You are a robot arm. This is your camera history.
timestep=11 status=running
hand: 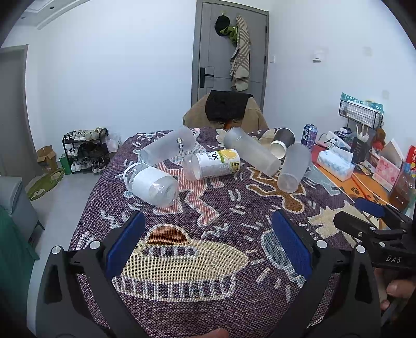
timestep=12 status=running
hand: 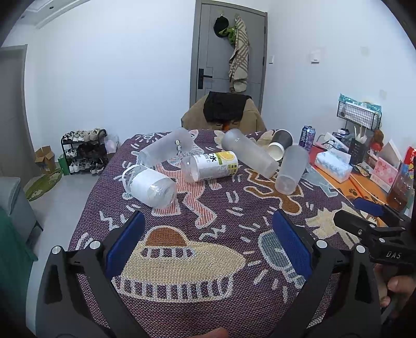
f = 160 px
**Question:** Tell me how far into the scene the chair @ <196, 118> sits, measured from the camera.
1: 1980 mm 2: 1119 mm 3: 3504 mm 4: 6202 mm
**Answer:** 2: 1119 mm

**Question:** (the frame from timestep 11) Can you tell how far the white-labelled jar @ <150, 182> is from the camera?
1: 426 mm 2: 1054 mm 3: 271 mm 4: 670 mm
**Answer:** 3: 271 mm

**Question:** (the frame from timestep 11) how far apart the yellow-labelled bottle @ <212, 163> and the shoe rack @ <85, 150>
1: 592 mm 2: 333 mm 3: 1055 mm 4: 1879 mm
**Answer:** 4: 1879 mm

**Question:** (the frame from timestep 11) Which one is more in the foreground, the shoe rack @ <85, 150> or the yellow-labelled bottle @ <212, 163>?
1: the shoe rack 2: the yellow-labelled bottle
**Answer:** 2: the yellow-labelled bottle

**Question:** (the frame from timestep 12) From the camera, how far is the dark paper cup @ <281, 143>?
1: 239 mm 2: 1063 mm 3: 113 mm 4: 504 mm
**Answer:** 4: 504 mm

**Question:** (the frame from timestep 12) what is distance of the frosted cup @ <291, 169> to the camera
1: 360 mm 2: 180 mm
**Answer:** 1: 360 mm

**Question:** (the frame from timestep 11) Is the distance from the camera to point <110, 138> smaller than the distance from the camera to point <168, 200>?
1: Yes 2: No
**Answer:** 2: No

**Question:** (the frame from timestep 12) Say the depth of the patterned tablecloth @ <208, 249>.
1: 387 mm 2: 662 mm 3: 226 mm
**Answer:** 3: 226 mm

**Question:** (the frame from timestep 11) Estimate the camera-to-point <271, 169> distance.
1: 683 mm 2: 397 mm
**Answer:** 2: 397 mm

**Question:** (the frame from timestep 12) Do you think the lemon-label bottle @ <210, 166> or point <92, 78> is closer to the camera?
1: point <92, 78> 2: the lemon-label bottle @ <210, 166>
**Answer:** 2: the lemon-label bottle @ <210, 166>

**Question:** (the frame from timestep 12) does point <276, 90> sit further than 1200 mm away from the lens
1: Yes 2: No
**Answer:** 1: Yes

